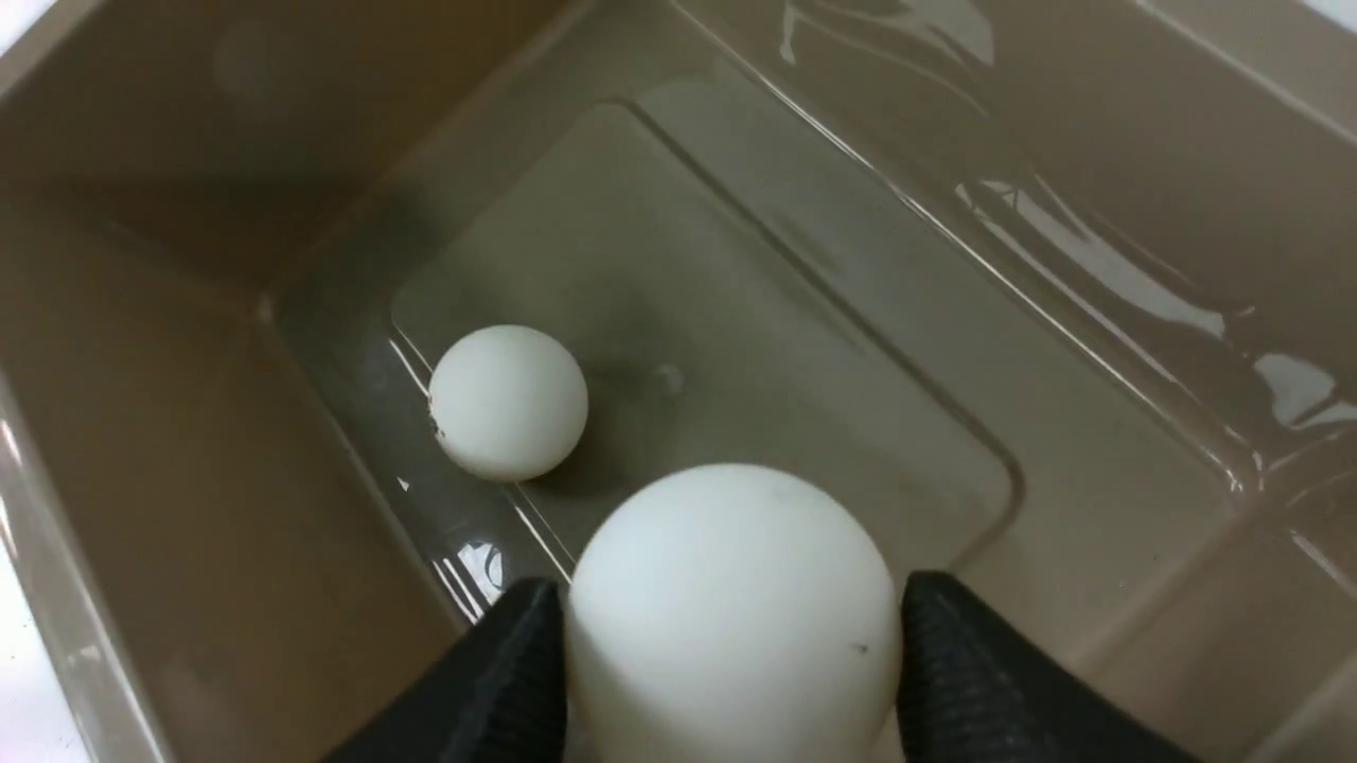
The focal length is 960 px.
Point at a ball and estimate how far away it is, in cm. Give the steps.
Position in the image: (733, 610)
Edge pixels: (566, 613), (898, 613)
Span in the image = 898 - 566 = 332 px
Real span ≈ 3.7 cm
Distance = focal length × real span / span in the image = 960 × 3.7 / 332 = 10.7 cm
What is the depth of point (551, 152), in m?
0.29
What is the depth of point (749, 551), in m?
0.10
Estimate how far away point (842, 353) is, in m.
0.25
